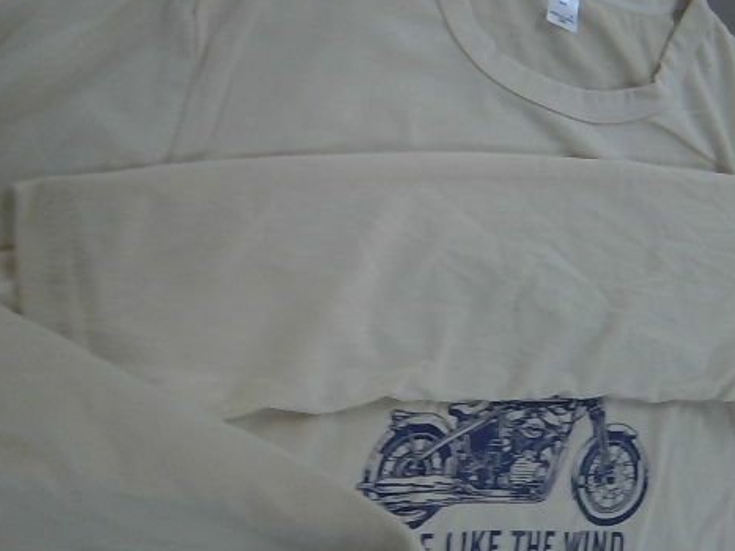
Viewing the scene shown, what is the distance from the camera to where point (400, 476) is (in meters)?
0.35

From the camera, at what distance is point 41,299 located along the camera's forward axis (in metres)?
0.28

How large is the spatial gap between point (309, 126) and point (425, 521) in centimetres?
19.4

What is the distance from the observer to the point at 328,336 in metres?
0.33

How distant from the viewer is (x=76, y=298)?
0.29 m

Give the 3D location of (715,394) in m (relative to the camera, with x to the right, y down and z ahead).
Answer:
(0.201, 0.069, 0.416)

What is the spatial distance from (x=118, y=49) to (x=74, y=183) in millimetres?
56

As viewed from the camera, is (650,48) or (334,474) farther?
(650,48)

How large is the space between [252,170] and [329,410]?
109mm

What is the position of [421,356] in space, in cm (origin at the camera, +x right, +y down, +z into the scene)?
(2.6, 3.9, 34.8)

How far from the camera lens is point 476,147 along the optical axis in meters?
0.36

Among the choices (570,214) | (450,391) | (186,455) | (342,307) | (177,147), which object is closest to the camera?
(186,455)

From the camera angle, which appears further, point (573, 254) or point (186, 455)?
point (573, 254)

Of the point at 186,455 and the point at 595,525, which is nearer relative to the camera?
the point at 186,455

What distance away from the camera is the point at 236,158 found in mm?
314

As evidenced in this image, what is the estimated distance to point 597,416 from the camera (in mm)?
395

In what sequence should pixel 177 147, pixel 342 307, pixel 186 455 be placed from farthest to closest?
pixel 342 307 > pixel 177 147 > pixel 186 455

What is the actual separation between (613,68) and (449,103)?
0.11 m

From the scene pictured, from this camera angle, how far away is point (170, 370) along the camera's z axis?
0.30 metres

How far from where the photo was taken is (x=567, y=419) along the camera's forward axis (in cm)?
38.6

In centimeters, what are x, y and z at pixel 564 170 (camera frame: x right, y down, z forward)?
(10.4, -5.6, 38.4)

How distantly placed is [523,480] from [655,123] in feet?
0.70

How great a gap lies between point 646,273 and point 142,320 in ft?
0.90
